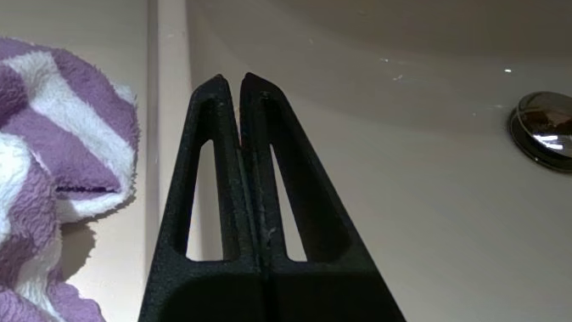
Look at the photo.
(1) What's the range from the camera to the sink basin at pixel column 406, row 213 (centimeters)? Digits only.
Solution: 35.4
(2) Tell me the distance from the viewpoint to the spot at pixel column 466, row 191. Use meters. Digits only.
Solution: 0.380
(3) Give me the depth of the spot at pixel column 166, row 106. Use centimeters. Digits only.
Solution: 22.7
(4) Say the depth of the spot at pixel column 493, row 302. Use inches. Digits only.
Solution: 12.9
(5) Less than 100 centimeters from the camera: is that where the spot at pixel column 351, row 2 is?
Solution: Yes.
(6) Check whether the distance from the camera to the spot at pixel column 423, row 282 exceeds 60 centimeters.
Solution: No.
